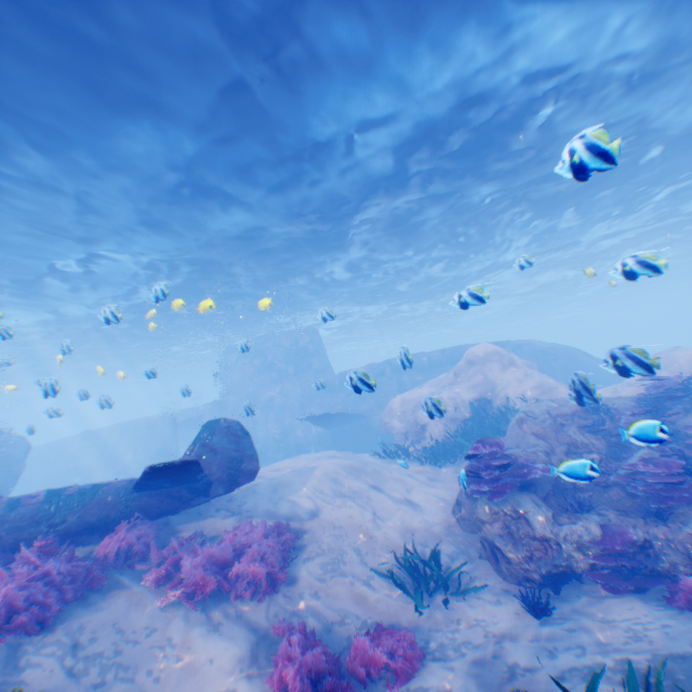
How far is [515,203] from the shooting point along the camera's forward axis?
1788cm

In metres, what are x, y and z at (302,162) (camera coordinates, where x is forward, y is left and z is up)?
(12.24, 1.55, 6.48)

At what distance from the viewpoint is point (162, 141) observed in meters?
10.3

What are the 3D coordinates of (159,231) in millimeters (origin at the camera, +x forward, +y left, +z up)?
(14977, 8073, 4938)

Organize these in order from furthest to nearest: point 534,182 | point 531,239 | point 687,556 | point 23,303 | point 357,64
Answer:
point 531,239
point 23,303
point 534,182
point 357,64
point 687,556

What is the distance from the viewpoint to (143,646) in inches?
220

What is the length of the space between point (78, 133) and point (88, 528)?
10220mm

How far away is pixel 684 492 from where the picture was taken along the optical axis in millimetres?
6488

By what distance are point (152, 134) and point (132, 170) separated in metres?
1.86

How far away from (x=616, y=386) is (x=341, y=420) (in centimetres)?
1438

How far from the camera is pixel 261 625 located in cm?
640

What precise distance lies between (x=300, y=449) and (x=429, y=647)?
18.7 m

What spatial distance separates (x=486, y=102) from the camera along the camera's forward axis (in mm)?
10945

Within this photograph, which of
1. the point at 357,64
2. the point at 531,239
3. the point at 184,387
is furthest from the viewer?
the point at 531,239

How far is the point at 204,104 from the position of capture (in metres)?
9.38

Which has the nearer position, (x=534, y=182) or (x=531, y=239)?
(x=534, y=182)

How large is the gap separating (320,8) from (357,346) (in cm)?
5023

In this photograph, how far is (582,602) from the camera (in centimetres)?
619

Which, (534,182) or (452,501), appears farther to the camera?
(534,182)

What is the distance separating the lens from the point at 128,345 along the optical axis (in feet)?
106

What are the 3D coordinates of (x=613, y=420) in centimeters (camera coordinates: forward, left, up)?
(1002, -775, -214)

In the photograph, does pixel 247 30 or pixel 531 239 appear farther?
pixel 531 239

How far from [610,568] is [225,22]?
1352cm
